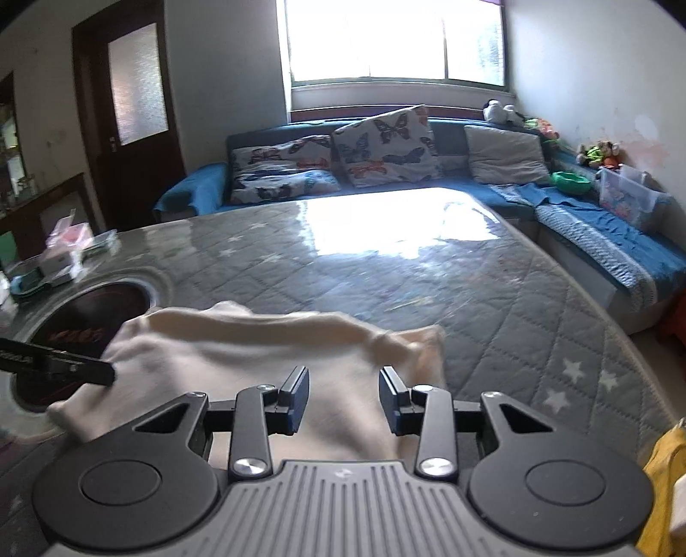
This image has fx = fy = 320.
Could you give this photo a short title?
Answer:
Gripper over a cloth in a living room
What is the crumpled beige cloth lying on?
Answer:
It is lying on the table with the grey quilted-look covering.
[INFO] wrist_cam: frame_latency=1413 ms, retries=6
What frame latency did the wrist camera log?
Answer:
1413 ms
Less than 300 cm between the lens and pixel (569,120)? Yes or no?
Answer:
Yes.
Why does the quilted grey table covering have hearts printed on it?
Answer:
The printed shapes on the grey covering are stars, not hearts.
